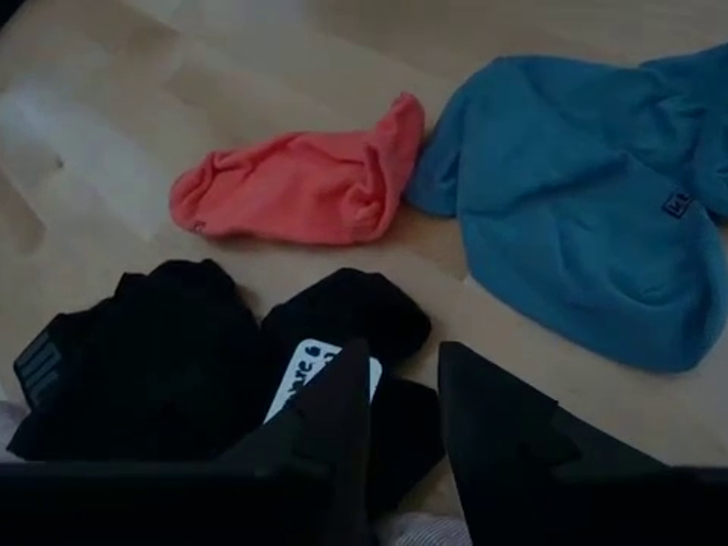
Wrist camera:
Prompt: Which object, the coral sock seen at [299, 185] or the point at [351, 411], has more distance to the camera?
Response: The coral sock seen at [299, 185].

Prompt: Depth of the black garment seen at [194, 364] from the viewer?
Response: Approx. 208 millimeters.

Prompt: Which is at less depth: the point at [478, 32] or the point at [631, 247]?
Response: The point at [631, 247].

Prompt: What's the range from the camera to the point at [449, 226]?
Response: Approx. 231 millimeters.

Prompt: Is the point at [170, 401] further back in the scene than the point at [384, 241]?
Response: No.

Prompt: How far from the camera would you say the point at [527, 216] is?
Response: Approx. 208 millimeters.

